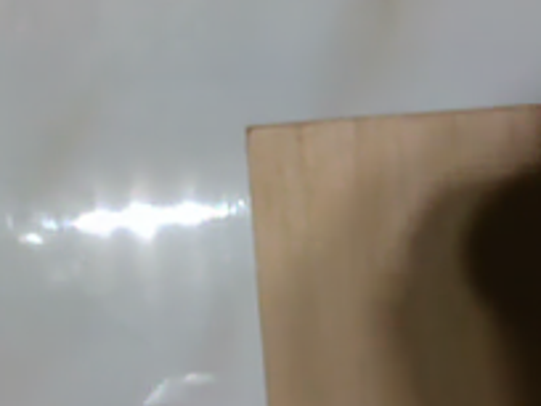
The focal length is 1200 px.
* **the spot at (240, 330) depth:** 233 millimetres.
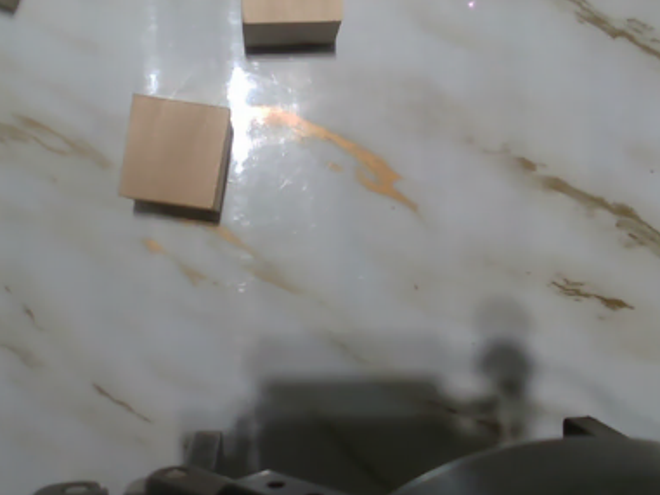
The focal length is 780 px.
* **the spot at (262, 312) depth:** 425 millimetres.
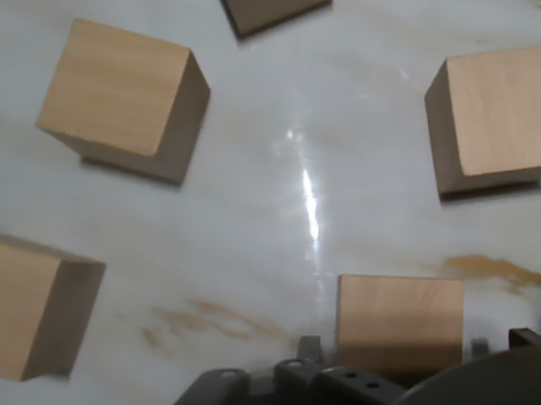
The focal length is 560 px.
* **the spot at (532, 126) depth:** 220 millimetres.
